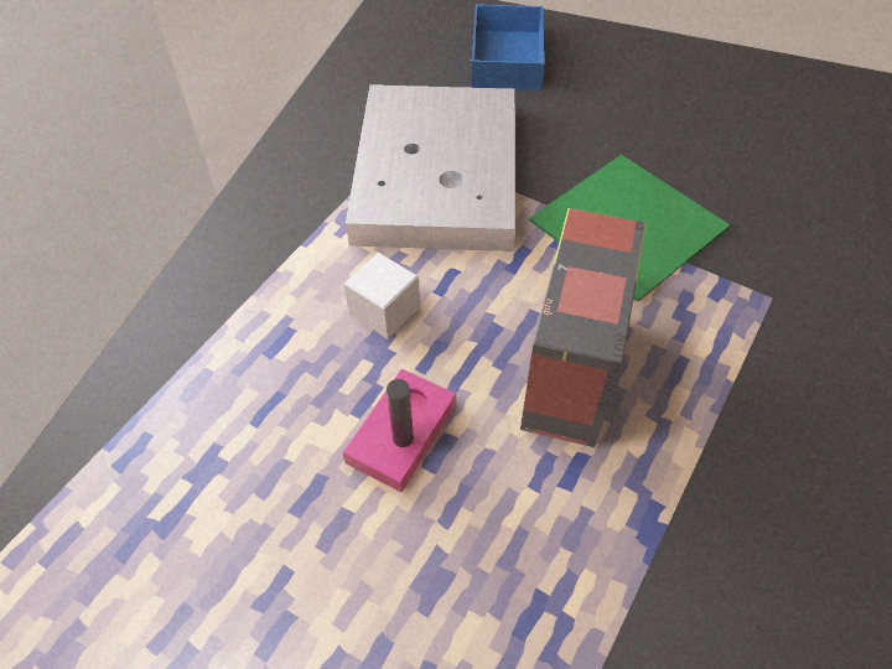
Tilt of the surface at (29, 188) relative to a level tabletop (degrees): 90 degrees
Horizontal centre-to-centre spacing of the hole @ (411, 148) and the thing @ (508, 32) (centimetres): 17 cm
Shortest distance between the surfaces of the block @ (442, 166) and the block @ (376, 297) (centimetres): 3 cm
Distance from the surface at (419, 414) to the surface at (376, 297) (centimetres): 8 cm
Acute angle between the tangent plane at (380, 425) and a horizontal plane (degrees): 0 degrees
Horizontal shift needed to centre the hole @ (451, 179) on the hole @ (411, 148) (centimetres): 5 cm
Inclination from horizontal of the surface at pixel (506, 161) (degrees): 0 degrees
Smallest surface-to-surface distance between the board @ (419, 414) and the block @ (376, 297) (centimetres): 3 cm
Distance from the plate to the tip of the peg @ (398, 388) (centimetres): 5 cm
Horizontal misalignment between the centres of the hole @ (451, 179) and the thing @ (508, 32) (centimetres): 19 cm
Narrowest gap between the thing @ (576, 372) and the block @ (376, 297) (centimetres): 8 cm
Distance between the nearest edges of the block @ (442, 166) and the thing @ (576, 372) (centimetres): 5 cm
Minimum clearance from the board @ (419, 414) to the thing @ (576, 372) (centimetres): 4 cm
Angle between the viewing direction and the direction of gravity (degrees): 36 degrees
